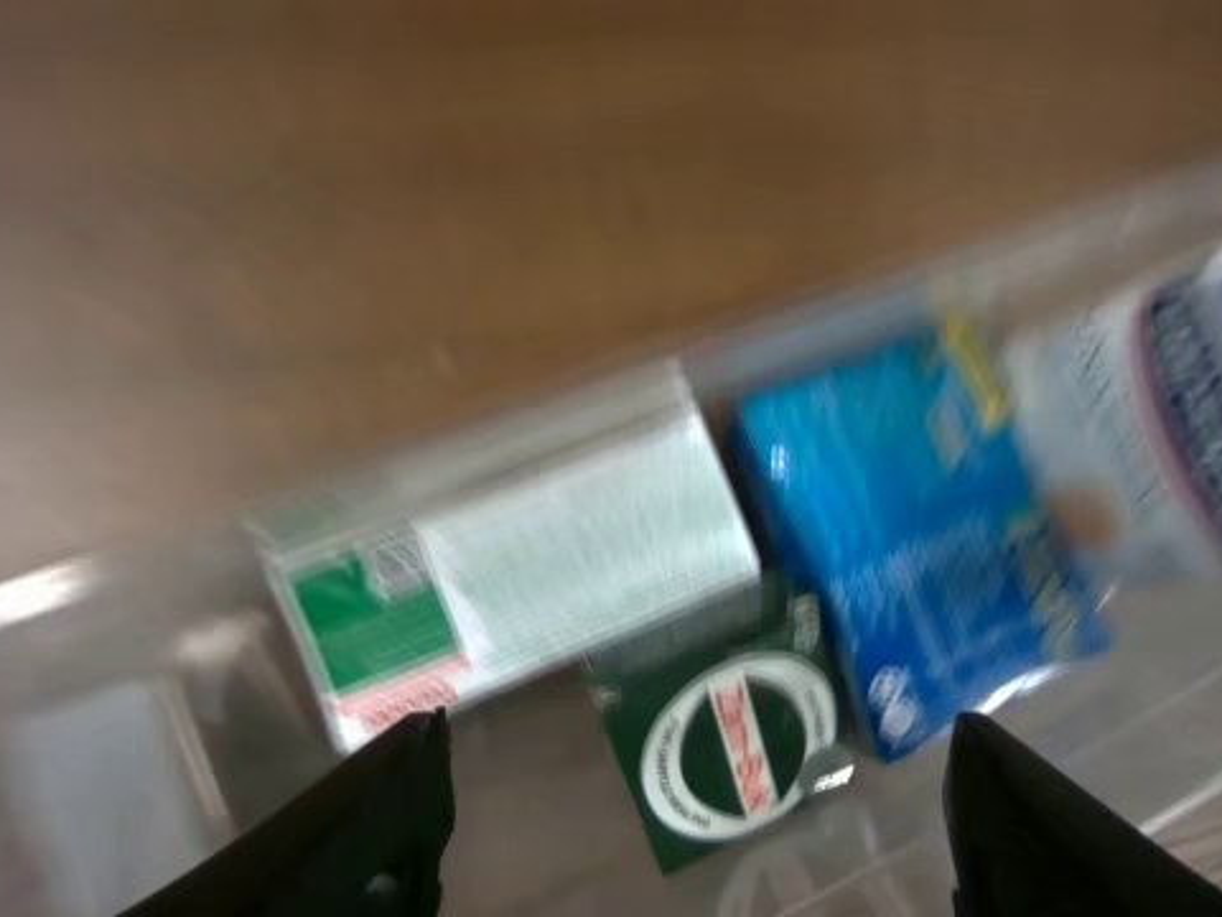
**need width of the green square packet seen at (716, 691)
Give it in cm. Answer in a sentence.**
A gripper closing on the green square packet seen at (716, 691) needs an opening of about 5.8 cm.

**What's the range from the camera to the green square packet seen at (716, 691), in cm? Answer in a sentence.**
The estimated depth of the green square packet seen at (716, 691) from the camera is 19.7 cm.

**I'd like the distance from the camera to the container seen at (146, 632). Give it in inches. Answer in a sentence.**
In this image, the depth of the container seen at (146, 632) is roughly 8.6 in.

